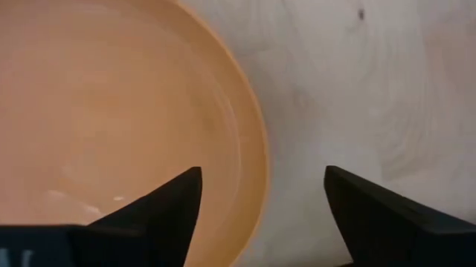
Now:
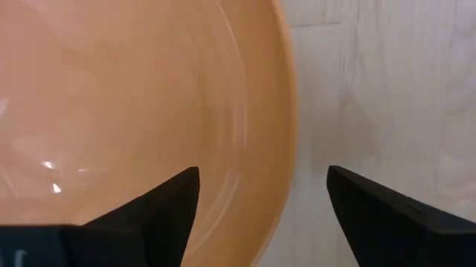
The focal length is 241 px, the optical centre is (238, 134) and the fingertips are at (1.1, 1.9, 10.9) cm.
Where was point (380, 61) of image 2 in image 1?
[310, 64]
